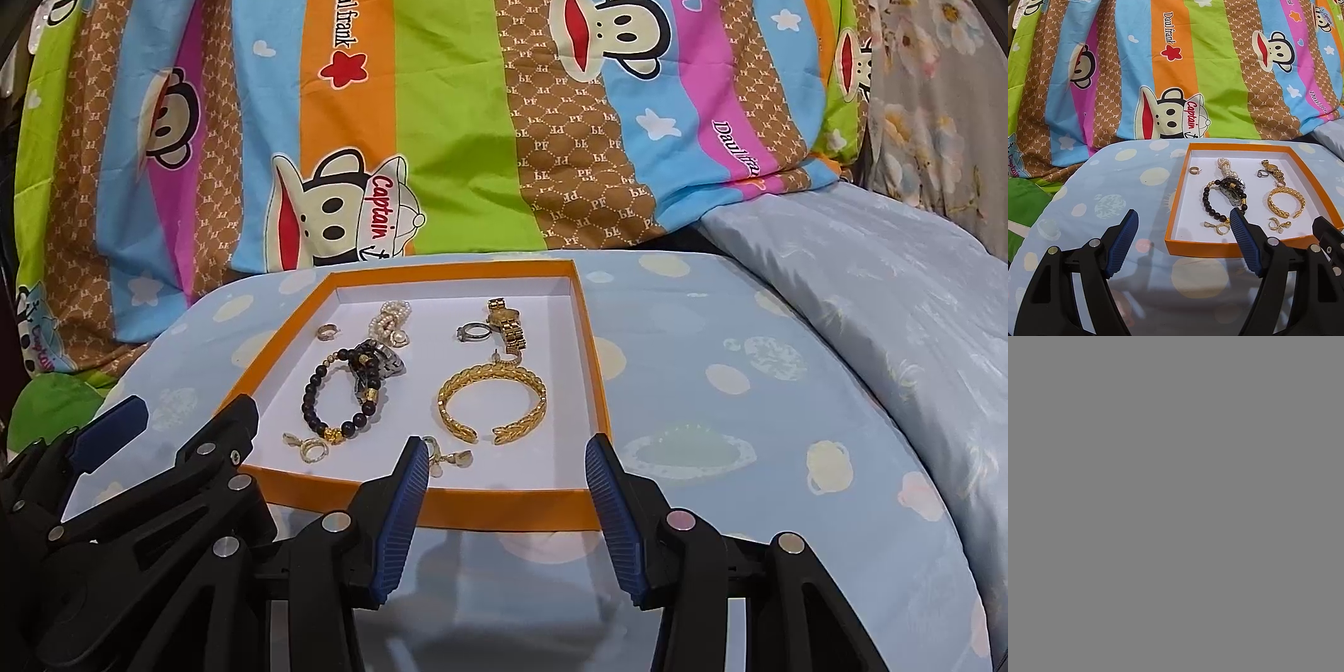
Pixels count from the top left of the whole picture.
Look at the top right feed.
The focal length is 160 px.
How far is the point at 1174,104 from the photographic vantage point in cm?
42.5

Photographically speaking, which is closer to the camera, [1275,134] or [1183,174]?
[1183,174]

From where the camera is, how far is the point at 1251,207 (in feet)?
0.62

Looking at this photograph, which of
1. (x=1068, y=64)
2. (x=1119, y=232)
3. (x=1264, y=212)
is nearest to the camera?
(x=1119, y=232)

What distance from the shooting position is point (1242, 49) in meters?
0.40

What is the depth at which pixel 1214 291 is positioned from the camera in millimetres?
110

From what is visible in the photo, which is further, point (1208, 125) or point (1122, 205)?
point (1208, 125)

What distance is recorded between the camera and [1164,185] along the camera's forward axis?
0.25m

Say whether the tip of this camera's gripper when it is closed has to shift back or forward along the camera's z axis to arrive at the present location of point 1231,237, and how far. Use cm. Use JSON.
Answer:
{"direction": "forward", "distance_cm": 2.6}

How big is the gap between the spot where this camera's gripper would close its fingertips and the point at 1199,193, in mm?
98

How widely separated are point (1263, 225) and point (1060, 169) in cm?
56.8

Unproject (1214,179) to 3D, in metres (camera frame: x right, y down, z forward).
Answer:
(0.061, 0.017, 0.247)

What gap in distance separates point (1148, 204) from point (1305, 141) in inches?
18.52

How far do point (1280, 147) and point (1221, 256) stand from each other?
241mm

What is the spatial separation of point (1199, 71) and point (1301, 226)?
1.517ft

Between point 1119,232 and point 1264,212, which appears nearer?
point 1119,232

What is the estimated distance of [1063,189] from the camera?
26.0cm

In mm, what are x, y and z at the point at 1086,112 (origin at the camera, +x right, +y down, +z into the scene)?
(-316, -194, 473)

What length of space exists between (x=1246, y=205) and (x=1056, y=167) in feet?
1.79

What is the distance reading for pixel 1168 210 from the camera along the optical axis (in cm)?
20.3

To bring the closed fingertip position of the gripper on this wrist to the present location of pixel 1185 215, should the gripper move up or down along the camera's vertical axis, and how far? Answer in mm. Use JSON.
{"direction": "down", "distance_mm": 25}

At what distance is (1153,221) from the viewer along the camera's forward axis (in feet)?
0.62

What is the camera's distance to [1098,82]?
0.46 m

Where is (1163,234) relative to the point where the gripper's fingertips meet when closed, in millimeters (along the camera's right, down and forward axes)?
(-20, 42, 41)

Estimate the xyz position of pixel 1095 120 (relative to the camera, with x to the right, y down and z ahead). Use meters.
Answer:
(-0.271, -0.158, 0.469)

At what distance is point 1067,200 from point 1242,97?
50.4 cm

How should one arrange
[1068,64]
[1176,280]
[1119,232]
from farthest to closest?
[1068,64] → [1176,280] → [1119,232]
